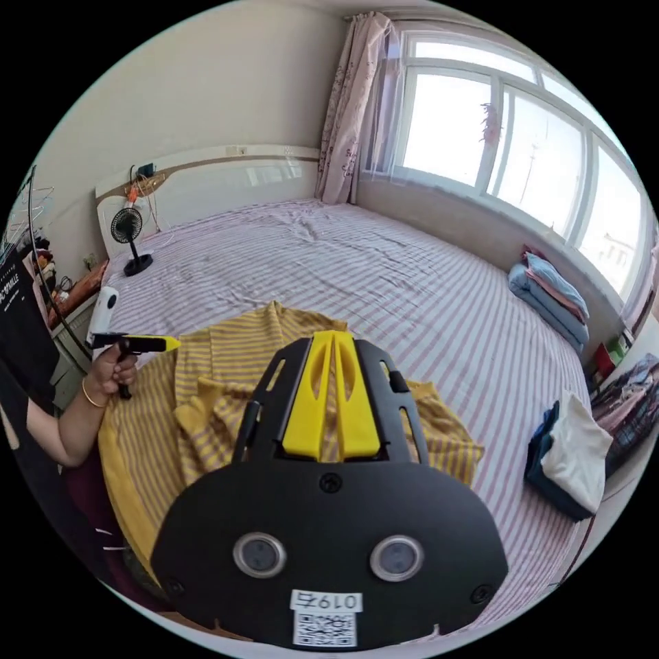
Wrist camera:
depth offset the spot at pixel (x=204, y=247) relative to the spot at pixel (x=171, y=358) (mm):
477
the spot at pixel (x=469, y=290) depth from viewpoint (mm):
778
the spot at pixel (x=412, y=264) camera depth (mm):
882
measured depth of the spot at pixel (x=224, y=182) (mm):
1148
the spot at pixel (x=386, y=318) range from camera (mm):
578
the spot at pixel (x=495, y=418) distance from lens (mm):
355
